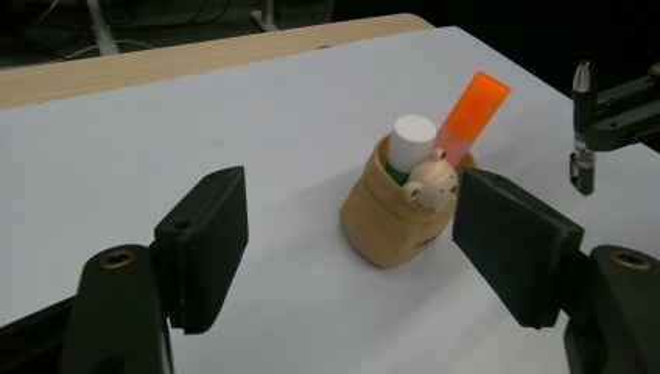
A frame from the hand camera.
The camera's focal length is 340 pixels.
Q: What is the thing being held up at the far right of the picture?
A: It looks like a black and silver pen held by another gripper.
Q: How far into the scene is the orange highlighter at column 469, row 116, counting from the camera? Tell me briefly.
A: Around 21.9 cm.
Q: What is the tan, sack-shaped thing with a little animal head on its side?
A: A small pen holder
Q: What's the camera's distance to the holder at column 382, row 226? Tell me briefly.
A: That's 22.8 cm.
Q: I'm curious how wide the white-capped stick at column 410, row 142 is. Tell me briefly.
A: Somewhere near 2.4 cm.
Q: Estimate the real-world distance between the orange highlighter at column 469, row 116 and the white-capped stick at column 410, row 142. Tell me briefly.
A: approx 5.6 cm
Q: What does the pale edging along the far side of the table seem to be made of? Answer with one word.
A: Wood
